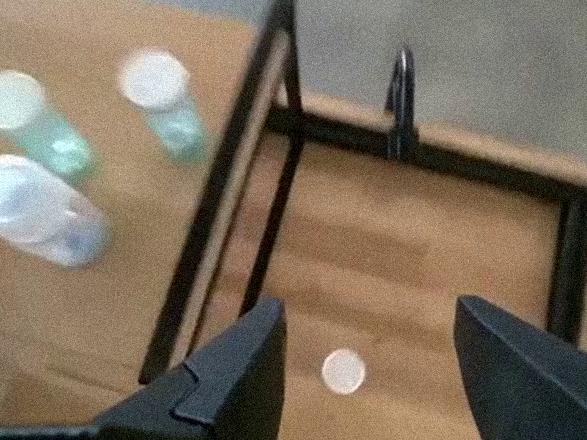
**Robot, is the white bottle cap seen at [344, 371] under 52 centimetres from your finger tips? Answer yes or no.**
yes

